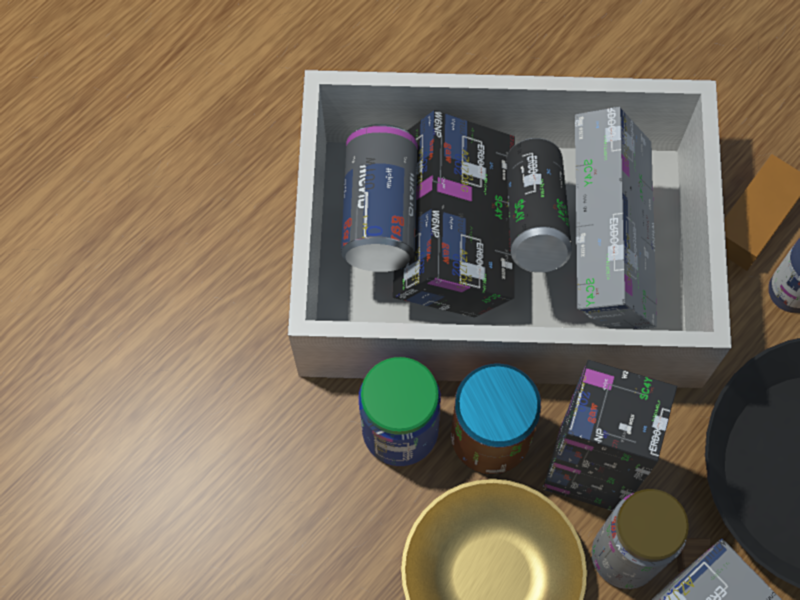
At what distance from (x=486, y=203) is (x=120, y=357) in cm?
37.6

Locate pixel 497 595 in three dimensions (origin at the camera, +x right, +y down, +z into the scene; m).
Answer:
(0.087, 0.262, 1.191)

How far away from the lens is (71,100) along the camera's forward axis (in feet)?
4.50

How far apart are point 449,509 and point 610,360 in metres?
0.20

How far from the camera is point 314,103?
4.047 ft

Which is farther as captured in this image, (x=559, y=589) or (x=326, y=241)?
(x=326, y=241)

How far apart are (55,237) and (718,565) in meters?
0.71

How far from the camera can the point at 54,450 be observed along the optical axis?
4.079 ft

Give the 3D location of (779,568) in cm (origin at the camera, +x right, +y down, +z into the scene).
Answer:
(33.2, 23.5, 117.2)

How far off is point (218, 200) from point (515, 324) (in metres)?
0.32

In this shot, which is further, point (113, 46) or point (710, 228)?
point (113, 46)

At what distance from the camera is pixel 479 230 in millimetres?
1233

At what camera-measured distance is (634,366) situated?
3.958 ft

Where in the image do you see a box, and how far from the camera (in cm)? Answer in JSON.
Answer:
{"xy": [459, 219], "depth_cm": 122.5}

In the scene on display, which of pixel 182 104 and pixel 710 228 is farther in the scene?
pixel 182 104

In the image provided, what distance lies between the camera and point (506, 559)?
1.20m

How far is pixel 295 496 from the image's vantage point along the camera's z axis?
1.23m

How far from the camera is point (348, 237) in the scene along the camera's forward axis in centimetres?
119.0
